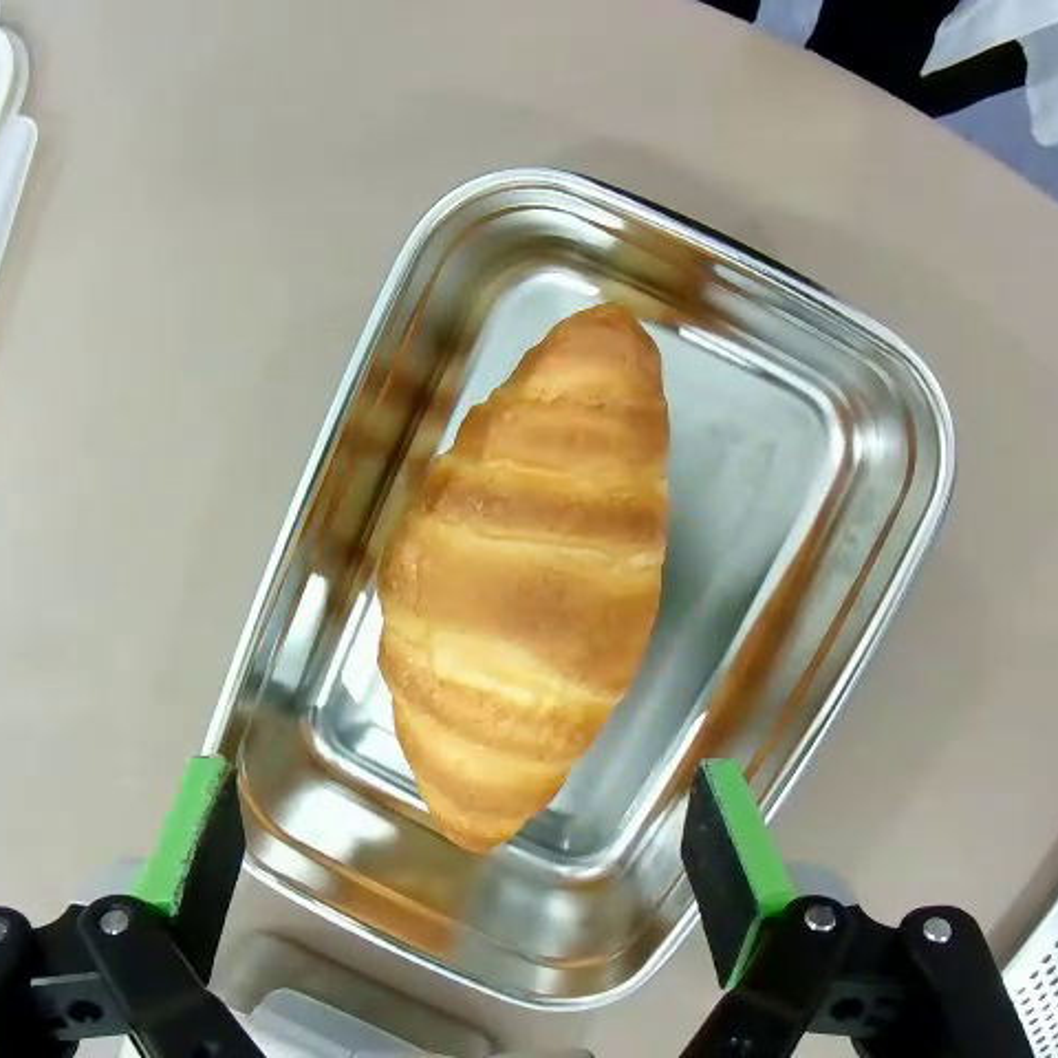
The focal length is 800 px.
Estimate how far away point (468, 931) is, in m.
0.201
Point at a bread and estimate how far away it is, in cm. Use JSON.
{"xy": [521, 560], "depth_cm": 17.5}
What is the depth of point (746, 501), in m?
0.205
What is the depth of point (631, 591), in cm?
18.0
